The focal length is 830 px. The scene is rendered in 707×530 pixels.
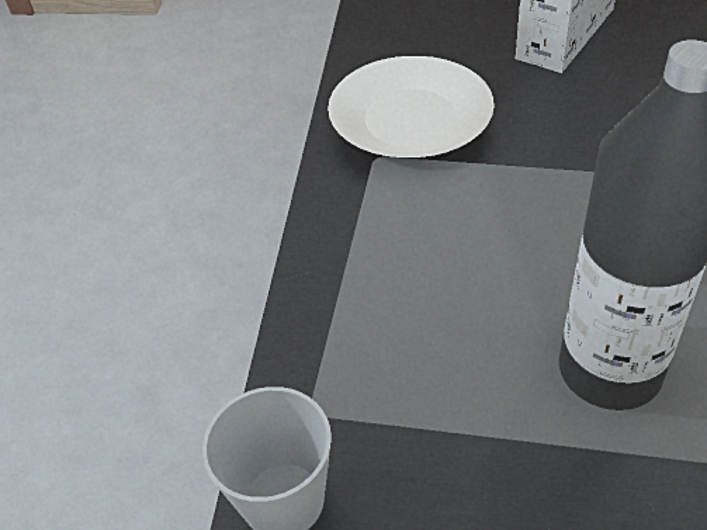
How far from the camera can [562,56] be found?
38.26 inches

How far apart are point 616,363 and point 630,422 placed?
6.8 cm

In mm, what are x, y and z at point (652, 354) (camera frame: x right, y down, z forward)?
(226, 68, 621)

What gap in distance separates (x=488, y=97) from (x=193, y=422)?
97.6 centimetres

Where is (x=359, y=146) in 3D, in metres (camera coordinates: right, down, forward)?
(0.006, -0.126, 0.884)

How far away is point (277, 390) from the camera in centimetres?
60.8

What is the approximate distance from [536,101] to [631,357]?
42.2cm

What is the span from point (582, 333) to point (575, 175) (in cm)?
28.0

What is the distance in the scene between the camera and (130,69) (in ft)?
8.059

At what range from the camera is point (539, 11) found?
0.950 m

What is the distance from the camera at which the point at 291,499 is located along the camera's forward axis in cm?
56.1

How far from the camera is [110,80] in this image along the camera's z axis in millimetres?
2424

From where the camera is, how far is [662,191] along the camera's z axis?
503 mm

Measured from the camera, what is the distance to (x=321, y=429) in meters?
0.600

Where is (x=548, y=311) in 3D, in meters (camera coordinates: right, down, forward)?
(0.177, 0.042, 0.749)

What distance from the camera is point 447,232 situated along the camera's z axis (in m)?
0.824
